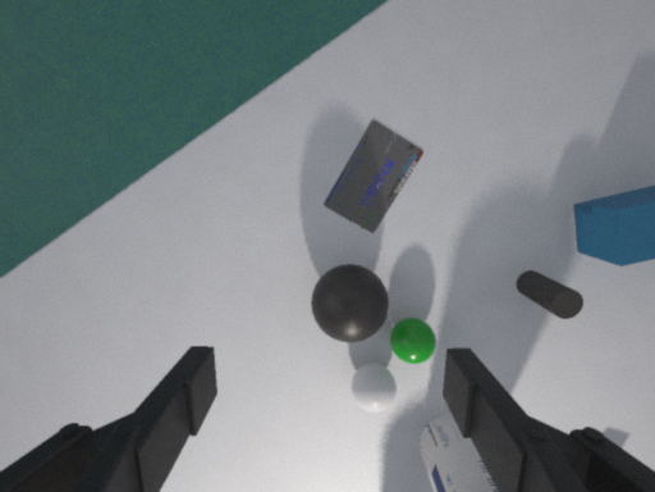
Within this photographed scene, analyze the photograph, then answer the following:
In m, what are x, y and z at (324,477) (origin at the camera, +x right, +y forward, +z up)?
(-0.004, 0.374, -0.253)

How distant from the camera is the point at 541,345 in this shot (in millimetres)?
340

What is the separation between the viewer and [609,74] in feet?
0.943

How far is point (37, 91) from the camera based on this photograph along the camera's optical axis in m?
1.027

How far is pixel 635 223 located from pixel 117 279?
447 millimetres

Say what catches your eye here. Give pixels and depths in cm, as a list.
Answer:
- ball [349,303]: 26.2 cm
- can [452,458]: 30.3 cm
- cylinder [550,294]: 27.9 cm
- card [372,177]: 30.5 cm

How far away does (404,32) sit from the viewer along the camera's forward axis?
281 mm

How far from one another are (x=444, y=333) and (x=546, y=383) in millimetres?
122

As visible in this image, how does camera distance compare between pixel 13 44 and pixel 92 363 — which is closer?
pixel 92 363

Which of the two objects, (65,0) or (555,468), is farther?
(65,0)

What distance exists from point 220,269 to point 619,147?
0.375 meters

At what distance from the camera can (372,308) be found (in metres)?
0.266

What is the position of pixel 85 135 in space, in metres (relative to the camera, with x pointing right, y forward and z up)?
(-0.748, 1.054, 0.341)

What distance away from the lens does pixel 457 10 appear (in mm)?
277

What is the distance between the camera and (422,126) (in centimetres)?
29.6

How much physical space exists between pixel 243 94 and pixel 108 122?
42.7 centimetres

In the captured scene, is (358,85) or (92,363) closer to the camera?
(358,85)

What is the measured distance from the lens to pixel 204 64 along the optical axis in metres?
1.011
